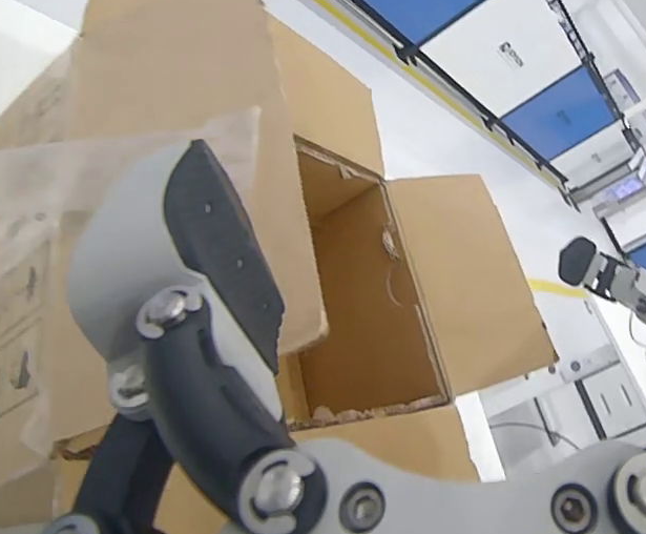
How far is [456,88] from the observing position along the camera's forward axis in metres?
3.708

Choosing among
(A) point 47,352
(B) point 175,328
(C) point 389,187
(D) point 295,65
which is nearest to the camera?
(B) point 175,328

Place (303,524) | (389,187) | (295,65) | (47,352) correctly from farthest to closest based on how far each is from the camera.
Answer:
(389,187), (295,65), (47,352), (303,524)

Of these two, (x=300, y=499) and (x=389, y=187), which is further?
(x=389, y=187)

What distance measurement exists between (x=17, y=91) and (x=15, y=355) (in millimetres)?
299

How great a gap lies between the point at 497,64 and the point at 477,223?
3.480 m

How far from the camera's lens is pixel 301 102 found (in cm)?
46.2

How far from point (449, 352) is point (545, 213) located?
4.470 metres

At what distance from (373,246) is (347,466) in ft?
1.503

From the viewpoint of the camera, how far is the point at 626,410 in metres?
2.773

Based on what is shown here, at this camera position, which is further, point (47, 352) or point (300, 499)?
point (47, 352)

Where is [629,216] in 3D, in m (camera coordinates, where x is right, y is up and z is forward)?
(3.704, 0.521, 5.523)

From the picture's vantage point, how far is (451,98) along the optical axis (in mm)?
3769

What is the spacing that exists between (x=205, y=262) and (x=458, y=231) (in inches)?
17.81

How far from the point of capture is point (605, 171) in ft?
16.996

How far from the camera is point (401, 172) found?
2562 millimetres

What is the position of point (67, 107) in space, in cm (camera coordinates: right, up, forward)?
(-13.1, 8.3, 28.6)

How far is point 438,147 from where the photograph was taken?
3108 millimetres

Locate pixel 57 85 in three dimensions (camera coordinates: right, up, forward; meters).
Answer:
(-0.148, 0.102, 0.308)

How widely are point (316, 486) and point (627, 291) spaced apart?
549 millimetres

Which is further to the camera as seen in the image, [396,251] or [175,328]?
[396,251]

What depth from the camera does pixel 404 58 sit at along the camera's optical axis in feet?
10.931

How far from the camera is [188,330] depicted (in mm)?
90
